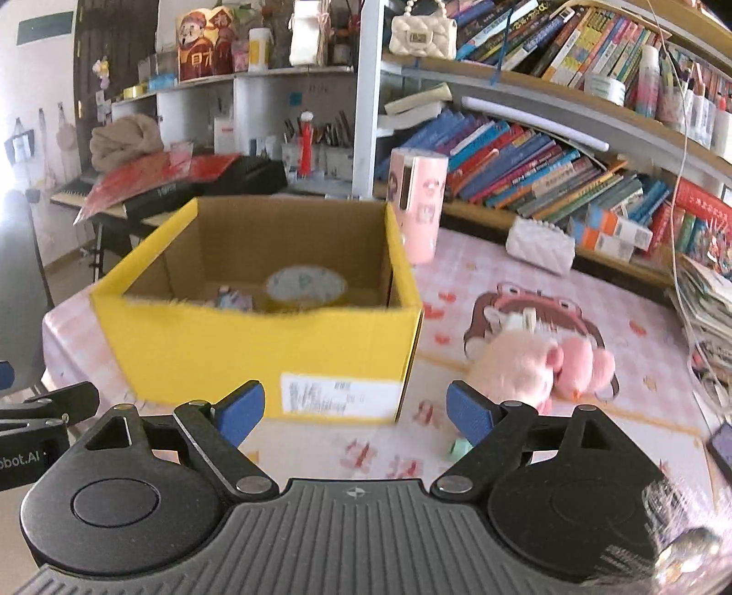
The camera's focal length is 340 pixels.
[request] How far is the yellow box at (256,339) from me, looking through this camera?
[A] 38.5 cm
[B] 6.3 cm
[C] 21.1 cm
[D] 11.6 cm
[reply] [C]
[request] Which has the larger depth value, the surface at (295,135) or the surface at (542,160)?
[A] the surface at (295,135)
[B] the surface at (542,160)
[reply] [A]
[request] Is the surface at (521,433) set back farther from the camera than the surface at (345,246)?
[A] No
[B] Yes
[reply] [A]
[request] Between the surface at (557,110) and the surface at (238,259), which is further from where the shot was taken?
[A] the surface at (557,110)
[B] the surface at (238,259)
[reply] [A]
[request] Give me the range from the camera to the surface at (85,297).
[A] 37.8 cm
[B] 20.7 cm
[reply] [A]
